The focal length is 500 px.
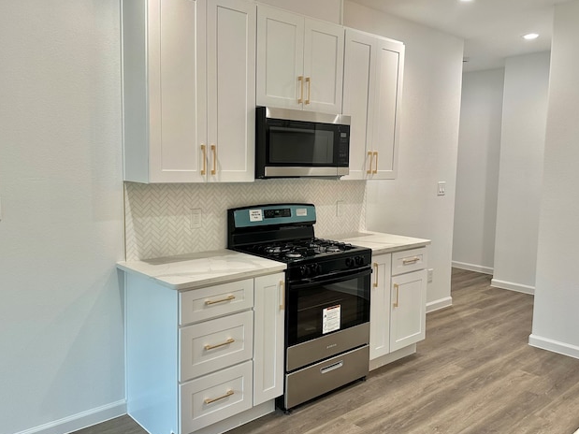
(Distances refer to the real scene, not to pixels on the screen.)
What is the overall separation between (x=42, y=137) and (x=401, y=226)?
9.98ft

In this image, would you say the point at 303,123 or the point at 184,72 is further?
the point at 303,123

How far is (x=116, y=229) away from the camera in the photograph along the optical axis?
2.73m

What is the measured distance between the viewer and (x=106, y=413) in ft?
9.10

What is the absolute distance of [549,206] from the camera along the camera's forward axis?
390 cm

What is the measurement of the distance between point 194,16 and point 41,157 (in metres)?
1.04

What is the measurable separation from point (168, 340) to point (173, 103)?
1.18 meters

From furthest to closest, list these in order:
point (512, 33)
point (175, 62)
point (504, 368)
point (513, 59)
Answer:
point (513, 59) > point (512, 33) > point (504, 368) > point (175, 62)

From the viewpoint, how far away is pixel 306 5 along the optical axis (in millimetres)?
3165

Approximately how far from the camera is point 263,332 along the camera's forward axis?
2.70m

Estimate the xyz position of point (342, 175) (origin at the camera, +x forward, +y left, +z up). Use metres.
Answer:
(3.41, -0.36, 0.28)

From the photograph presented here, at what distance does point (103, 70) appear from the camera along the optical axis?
2613 mm

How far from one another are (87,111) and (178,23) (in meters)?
0.65

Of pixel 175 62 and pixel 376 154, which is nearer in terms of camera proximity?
pixel 175 62

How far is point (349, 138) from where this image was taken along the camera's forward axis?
11.1ft

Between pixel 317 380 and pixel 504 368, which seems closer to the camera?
pixel 317 380

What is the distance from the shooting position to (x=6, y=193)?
2347 mm

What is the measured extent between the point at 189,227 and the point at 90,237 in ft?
1.88

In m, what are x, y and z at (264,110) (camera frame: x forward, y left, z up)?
(2.86, 0.14, 0.61)

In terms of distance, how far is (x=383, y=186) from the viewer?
13.9ft

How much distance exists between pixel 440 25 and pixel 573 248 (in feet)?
7.14

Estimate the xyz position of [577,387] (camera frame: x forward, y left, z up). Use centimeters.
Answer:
(330, -190, -113)

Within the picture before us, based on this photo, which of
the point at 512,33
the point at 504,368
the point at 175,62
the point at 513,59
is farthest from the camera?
the point at 513,59
